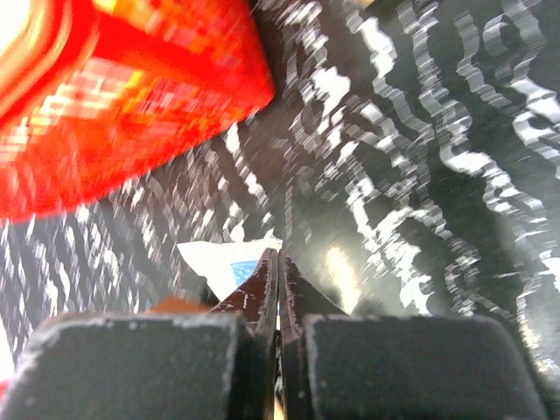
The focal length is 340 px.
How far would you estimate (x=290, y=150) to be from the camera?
35.4 centimetres

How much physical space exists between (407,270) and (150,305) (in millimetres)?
358

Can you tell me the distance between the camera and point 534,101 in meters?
0.252

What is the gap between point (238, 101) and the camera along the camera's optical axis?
312 millimetres

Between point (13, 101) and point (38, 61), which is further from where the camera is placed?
point (13, 101)

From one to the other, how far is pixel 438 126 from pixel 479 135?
3.1 centimetres

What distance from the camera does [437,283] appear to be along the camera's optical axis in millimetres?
297

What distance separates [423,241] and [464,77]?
0.452ft

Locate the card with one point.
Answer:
(220, 259)

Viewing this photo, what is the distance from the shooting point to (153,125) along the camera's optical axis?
0.956 ft

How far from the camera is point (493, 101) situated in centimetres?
26.4

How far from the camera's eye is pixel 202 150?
0.412 metres

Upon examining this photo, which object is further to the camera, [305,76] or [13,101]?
[305,76]

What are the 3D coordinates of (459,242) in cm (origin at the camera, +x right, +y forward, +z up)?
(14.7, 28.5, -2.4)

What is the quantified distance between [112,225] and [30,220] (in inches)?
9.69

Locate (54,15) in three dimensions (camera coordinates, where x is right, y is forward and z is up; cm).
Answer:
(-9.0, 13.4, 7.8)

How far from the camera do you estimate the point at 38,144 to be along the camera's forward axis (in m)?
0.243

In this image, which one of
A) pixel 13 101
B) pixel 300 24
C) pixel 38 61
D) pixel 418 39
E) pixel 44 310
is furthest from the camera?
pixel 44 310
